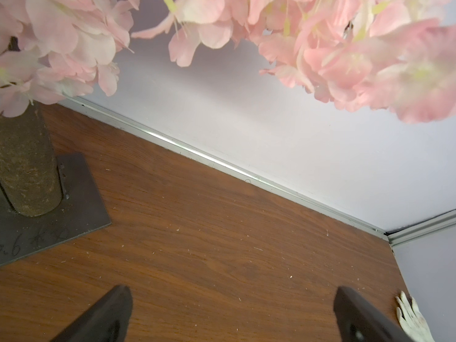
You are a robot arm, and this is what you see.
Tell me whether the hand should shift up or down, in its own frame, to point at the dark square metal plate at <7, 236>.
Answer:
down
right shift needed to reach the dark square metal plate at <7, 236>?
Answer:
nope
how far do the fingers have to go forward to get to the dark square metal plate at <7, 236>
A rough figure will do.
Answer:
0.14 metres
